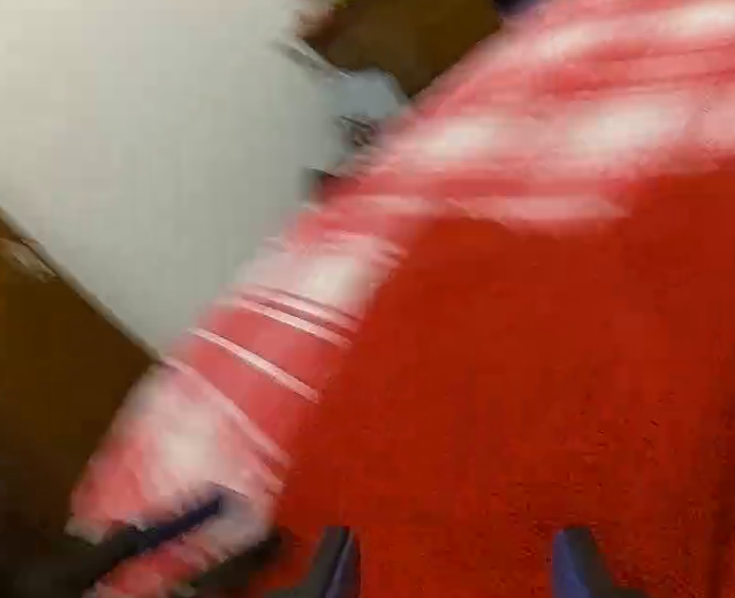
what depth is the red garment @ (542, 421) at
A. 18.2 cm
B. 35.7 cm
A
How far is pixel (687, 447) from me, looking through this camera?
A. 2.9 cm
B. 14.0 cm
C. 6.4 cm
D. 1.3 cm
B
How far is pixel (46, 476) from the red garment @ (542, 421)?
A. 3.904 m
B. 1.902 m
B
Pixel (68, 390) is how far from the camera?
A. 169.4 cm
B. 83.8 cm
A
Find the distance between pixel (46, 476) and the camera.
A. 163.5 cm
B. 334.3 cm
A
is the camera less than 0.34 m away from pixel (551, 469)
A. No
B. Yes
B
